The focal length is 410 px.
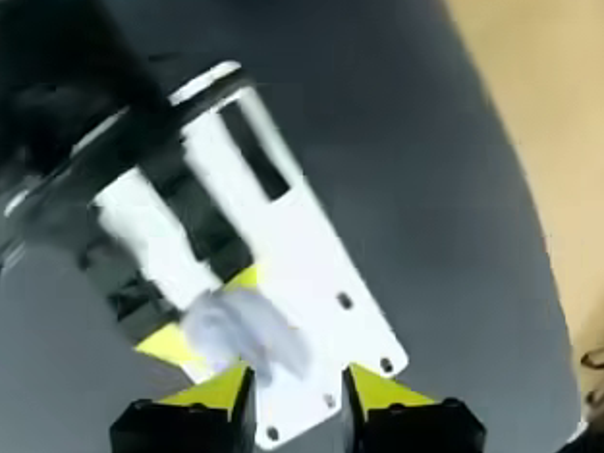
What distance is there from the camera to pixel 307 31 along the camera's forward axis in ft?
0.90

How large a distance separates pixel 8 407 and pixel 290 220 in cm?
33.2

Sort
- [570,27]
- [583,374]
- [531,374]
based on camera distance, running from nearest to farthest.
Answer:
[531,374] → [570,27] → [583,374]

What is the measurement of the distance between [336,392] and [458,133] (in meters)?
0.25

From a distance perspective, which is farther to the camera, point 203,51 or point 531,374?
point 531,374

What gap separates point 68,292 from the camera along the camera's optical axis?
283 millimetres

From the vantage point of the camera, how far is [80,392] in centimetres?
30.4

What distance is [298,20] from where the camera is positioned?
27.0cm

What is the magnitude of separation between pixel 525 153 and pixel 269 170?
1.24 m

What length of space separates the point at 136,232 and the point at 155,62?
0.12 metres

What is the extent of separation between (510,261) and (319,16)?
28.2 cm

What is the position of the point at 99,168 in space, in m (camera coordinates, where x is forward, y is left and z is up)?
(0.133, 0.073, 0.021)

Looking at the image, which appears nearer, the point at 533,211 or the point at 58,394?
the point at 58,394

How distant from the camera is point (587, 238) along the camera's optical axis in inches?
53.47

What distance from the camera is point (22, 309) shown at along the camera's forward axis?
0.28 meters

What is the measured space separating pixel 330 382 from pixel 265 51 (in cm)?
27.7

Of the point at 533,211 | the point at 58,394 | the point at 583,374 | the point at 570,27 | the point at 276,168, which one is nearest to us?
the point at 276,168

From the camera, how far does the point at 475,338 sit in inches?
14.75

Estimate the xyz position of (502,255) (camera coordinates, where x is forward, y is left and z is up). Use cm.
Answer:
(35.7, -19.1, -2.8)

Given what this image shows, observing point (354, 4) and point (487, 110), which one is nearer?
point (354, 4)

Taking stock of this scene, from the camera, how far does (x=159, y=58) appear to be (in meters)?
0.26

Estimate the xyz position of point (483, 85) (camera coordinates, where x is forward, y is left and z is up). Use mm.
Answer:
(313, -156, 121)

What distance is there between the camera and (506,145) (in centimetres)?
33.1
